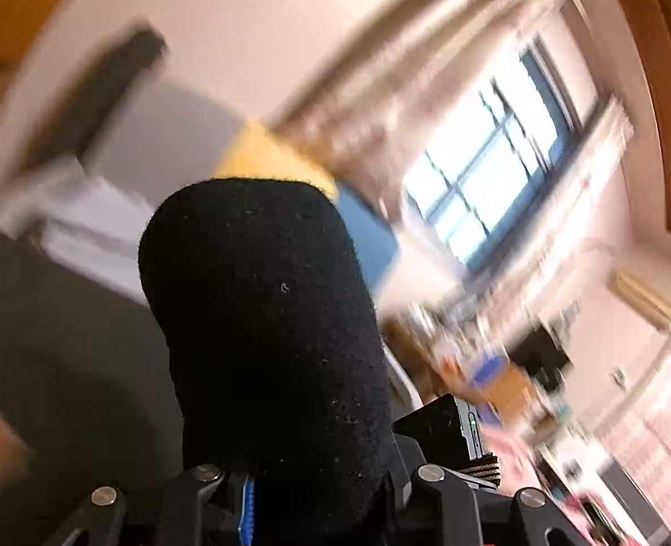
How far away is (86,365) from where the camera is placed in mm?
338

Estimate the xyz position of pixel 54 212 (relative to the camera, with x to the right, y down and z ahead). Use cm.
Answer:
(-61.8, -15.4, 56.7)

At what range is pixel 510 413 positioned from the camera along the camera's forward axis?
7.154ft

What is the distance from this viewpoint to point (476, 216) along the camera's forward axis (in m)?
2.023

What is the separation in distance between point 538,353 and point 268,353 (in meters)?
3.037

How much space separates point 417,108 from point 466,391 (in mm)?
1410

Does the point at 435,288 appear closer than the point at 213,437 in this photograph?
No

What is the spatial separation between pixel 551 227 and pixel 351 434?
2.165 meters

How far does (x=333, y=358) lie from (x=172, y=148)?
3.384 ft

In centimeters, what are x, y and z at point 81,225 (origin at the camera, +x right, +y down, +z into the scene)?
(-57.1, -12.5, 61.7)

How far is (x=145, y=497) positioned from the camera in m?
0.059

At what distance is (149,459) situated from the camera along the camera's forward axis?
29.9 cm

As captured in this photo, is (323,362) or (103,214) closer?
(323,362)

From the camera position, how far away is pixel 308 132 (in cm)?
114.0

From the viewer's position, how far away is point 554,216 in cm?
174.8

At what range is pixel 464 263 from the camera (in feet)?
6.802

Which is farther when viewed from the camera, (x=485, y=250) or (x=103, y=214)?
(x=485, y=250)
